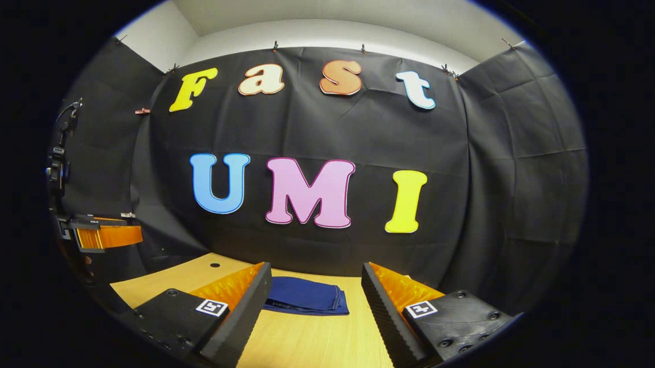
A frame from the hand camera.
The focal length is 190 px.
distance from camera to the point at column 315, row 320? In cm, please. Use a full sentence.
From where the picture was taken, the point at column 315, row 320 is about 44.1 centimetres away.
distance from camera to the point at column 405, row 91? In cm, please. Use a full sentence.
From where the picture was taken, the point at column 405, row 91 is about 78.2 centimetres away.
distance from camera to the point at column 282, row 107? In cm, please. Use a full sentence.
From where the picture was taken, the point at column 282, row 107 is about 77.4 centimetres away.
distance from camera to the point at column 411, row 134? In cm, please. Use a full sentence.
From where the picture was taken, the point at column 411, row 134 is about 77.8 centimetres away.
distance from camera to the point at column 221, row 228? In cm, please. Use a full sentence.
From where the picture was taken, the point at column 221, row 228 is about 80.0 centimetres away.
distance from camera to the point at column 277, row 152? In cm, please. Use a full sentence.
From where the picture was taken, the point at column 277, row 152 is about 78.3 centimetres away.
